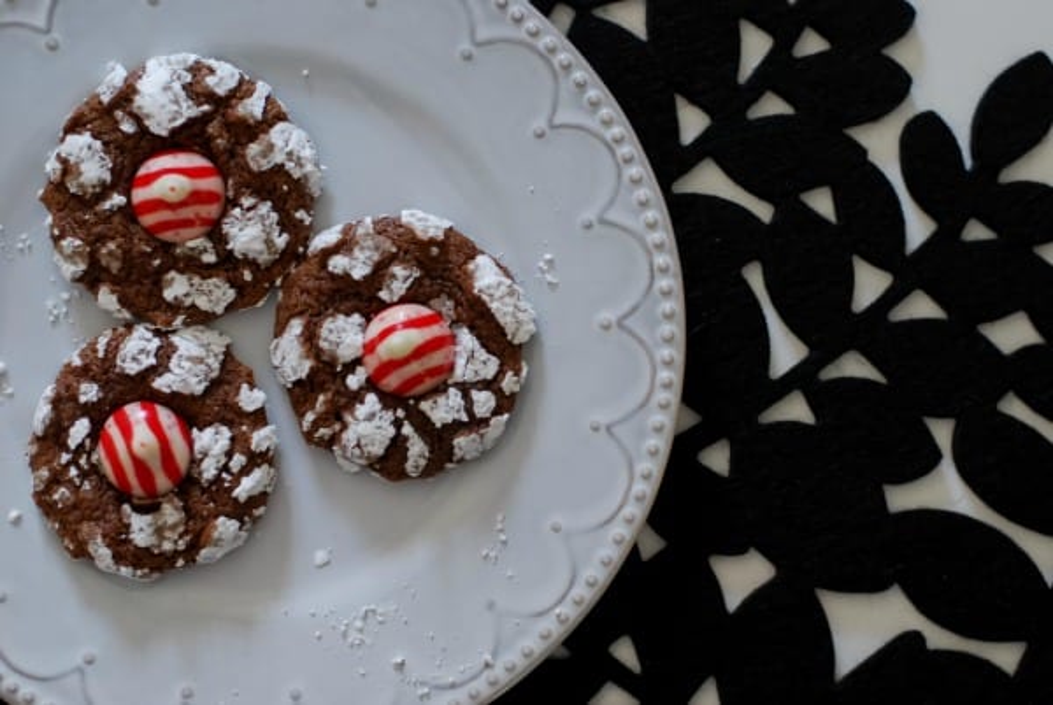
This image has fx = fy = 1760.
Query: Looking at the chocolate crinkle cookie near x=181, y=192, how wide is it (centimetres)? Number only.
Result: 6.2
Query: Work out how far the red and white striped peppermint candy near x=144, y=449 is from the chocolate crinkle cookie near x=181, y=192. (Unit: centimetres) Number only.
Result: 5.9
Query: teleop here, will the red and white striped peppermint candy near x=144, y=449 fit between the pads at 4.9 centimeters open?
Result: Yep.
